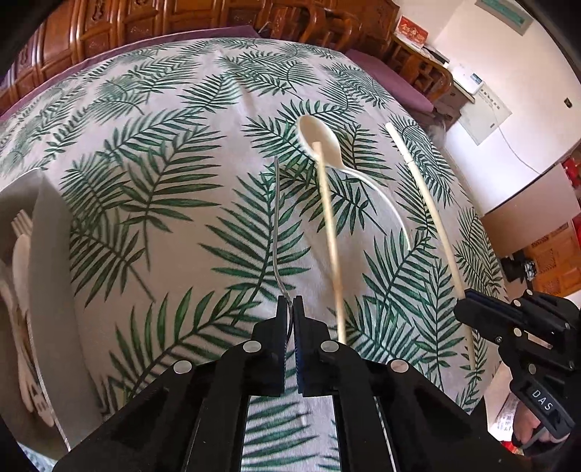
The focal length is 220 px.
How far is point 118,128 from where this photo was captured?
16.6 cm

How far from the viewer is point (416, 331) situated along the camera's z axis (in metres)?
0.174

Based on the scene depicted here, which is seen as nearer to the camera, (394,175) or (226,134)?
(226,134)

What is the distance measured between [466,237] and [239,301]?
318 millimetres

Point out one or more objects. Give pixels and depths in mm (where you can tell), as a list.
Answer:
- metal fork [276,221]: 175 mm
- grey utensil tray [47,275]
- white spoon [322,139]: 199 mm

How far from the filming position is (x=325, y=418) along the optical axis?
0.126 metres

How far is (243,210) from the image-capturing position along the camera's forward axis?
17.1cm

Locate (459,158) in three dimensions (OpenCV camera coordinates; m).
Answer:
(1.282, -0.673, 1.234)

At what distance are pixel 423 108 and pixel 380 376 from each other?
114.2 cm

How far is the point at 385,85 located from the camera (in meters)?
0.649

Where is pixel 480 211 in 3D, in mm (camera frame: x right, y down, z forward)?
(1414, -266, 1197)

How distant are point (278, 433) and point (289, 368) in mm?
52

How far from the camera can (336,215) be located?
194mm

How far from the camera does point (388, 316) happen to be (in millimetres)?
171

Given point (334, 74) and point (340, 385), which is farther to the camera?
point (334, 74)

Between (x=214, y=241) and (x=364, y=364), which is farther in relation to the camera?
(x=214, y=241)

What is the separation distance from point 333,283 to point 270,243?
0.057 m

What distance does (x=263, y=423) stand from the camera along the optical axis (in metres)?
0.115
